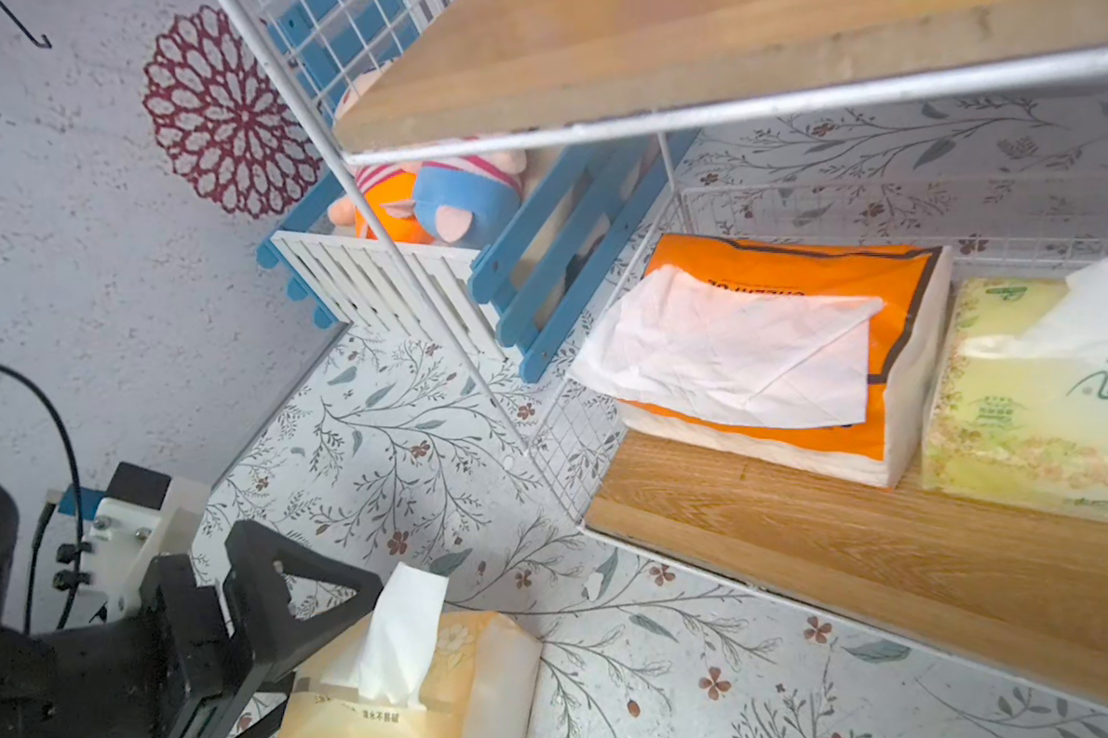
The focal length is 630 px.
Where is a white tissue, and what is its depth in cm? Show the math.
Pixel: (1105, 320)
Edges: (1069, 276), (1070, 357)
Size in pixels = sqrt((1070 - 1069)**2 + (357 - 276)**2) = 81 px
Physical size ~ 3.3 cm
Distance = focal length * physical size / size in pixels = 630 * 3.3 / 81 = 25.7 cm
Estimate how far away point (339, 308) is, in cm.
62.6
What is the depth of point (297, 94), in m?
0.196
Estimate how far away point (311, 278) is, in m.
0.596
